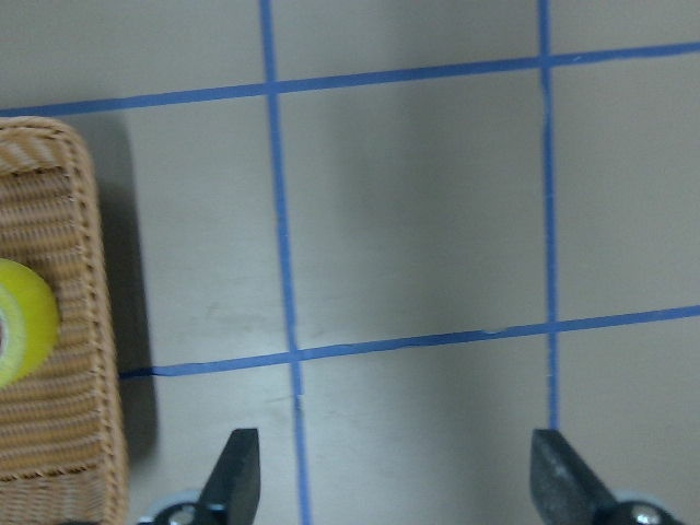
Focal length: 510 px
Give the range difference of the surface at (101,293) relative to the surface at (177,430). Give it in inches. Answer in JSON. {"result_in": -3.1}
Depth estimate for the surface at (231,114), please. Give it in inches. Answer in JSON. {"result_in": 17.4}
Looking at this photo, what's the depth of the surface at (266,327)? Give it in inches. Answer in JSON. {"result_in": 18.3}
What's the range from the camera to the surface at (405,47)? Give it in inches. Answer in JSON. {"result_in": 17.5}
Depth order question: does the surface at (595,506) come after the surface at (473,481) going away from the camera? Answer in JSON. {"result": false}
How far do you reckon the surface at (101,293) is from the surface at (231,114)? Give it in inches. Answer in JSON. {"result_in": 7.3}
